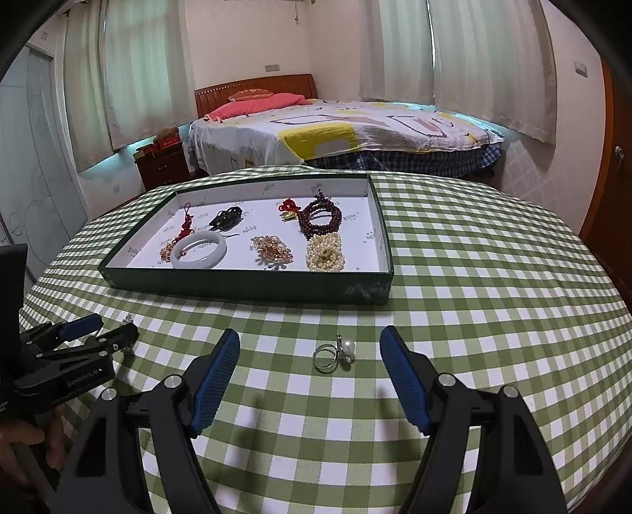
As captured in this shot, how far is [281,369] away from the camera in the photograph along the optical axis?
0.512ft

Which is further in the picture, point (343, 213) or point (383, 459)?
point (343, 213)

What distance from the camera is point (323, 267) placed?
22.2 centimetres

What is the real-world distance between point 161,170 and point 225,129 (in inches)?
51.37

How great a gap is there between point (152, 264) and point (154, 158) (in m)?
2.025

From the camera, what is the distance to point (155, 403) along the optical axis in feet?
0.194

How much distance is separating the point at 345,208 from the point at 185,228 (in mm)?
218

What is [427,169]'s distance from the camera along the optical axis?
79.7cm

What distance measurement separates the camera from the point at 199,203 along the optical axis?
14.88 inches

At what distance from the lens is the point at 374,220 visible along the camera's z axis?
0.265 metres

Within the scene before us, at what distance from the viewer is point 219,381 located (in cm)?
8.5

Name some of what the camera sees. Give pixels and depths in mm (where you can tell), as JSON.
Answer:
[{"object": "pearl ring", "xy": [336, 352]}, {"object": "wooden nightstand", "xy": [161, 166], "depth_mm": 1711}, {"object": "dark red bead bracelet", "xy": [320, 220]}, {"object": "pearl bracelet", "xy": [324, 253]}, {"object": "bed", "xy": [336, 131], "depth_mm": 551}]

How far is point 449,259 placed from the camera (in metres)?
0.224

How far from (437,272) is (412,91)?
1828 millimetres

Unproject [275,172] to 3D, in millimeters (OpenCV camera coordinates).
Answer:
(-70, -214, 492)

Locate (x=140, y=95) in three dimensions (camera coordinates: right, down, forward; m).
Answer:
(-1.572, -1.651, 1.395)

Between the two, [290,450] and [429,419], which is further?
[290,450]

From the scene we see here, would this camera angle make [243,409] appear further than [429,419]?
Yes
